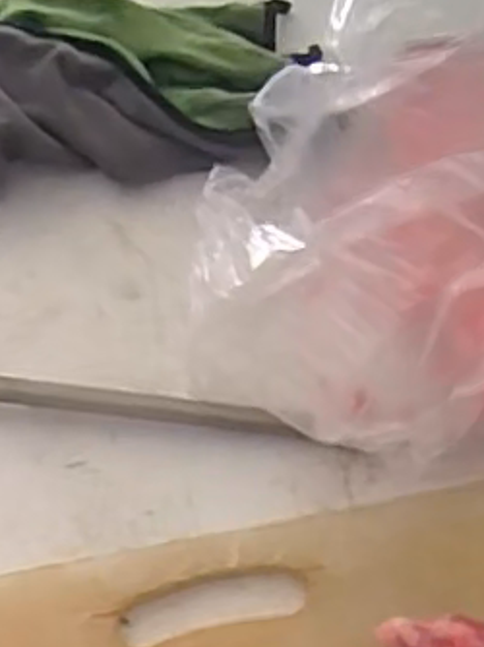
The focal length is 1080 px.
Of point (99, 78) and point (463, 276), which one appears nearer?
point (463, 276)

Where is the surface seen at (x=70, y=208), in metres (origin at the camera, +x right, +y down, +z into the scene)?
(-0.094, -0.063, 0.623)

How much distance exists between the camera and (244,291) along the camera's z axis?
19.84 inches

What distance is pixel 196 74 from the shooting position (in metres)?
0.648

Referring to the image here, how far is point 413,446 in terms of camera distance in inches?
19.80

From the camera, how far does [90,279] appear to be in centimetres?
59.4

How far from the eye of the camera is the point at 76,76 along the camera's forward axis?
62.7 centimetres

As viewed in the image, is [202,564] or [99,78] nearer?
[202,564]

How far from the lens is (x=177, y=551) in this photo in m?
0.495

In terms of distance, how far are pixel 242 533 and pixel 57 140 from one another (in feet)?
0.815

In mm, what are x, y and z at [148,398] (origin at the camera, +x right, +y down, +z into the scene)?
(-46, 37, 539)

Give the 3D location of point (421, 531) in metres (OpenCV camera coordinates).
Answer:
(0.085, 0.099, 0.505)

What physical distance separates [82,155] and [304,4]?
0.191 metres

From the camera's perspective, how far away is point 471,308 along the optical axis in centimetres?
46.4

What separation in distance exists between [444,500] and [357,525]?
0.151 ft

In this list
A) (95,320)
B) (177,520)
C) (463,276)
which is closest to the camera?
(463,276)

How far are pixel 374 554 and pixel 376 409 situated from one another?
0.225 ft

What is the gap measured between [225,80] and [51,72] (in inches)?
3.78

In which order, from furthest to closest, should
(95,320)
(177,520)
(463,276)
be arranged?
(95,320), (177,520), (463,276)

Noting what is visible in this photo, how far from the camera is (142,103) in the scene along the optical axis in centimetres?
62.9

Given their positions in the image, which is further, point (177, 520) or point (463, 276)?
point (177, 520)

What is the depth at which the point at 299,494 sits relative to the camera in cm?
52.1

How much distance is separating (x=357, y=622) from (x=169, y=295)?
0.203 m
